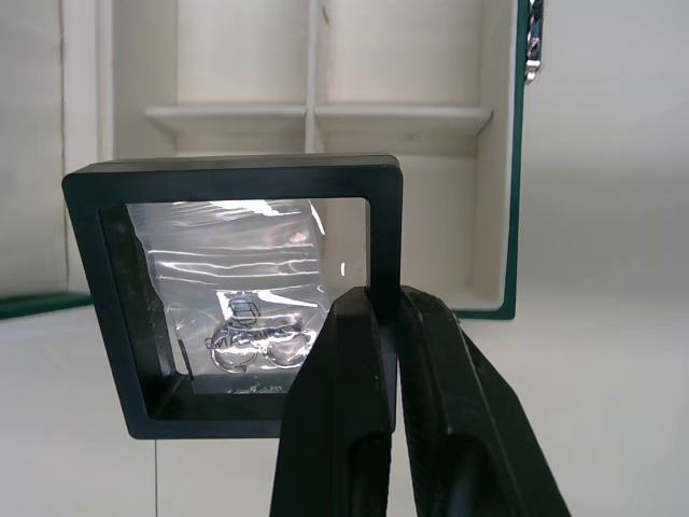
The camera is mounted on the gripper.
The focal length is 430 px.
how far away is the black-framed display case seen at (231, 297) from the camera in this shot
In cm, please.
10.9 centimeters
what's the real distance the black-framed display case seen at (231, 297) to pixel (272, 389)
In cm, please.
2.8 centimeters
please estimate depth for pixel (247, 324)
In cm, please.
11.1 centimeters
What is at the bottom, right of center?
black gripper jaws
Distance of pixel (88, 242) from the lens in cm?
9.1 centimeters
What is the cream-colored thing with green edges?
an open box with compartments
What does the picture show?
A black gripper holds a black-framed clear display case with a plastic bag visible in it, above an open, cream-lined box with compartments on a white surface.
